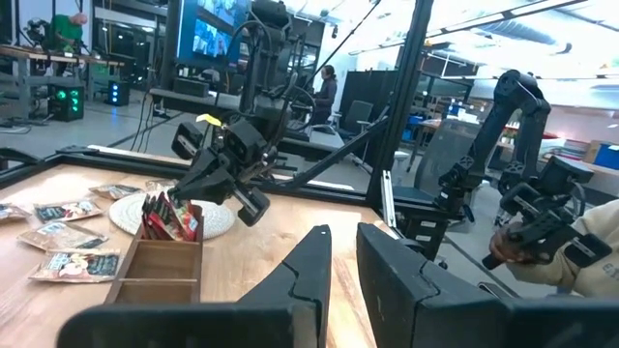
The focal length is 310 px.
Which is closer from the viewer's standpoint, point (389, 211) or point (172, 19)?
point (389, 211)

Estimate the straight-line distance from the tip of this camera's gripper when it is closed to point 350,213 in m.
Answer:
0.649

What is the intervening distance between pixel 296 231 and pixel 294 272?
52.6cm

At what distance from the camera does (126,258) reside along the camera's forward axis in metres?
0.322

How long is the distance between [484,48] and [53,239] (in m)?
5.384

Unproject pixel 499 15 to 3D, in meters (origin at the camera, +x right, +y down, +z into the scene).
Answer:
(2.443, -2.106, 4.037)

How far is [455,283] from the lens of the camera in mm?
63

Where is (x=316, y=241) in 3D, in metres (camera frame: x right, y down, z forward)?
(0.001, 0.018, 0.089)

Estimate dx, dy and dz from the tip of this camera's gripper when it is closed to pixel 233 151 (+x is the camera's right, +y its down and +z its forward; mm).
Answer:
(-125, -57, 348)

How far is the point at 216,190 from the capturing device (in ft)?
1.457

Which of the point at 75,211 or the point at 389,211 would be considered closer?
the point at 75,211

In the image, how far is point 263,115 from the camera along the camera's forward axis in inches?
19.16

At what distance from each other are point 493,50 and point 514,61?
327mm

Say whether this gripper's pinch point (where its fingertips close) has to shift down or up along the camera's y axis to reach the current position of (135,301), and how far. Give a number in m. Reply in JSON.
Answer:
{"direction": "down", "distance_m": 0.098}

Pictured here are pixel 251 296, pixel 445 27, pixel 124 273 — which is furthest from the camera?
pixel 445 27

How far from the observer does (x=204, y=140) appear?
47.1cm

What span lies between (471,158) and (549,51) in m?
4.861

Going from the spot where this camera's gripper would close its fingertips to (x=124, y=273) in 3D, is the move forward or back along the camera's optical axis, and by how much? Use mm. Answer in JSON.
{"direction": "forward", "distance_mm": 194}

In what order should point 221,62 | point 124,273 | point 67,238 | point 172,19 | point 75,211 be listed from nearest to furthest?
point 124,273
point 67,238
point 75,211
point 172,19
point 221,62

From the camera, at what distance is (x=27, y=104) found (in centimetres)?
368.3

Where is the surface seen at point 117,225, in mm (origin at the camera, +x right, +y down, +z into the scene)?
(-295, 73, 472)

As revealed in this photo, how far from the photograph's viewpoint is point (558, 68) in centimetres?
438.6

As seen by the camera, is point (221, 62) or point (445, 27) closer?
point (221, 62)

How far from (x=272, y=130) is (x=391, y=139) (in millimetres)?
391

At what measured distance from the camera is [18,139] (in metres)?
3.013

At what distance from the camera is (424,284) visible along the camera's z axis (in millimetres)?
64

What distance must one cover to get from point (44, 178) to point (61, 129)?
3.960m
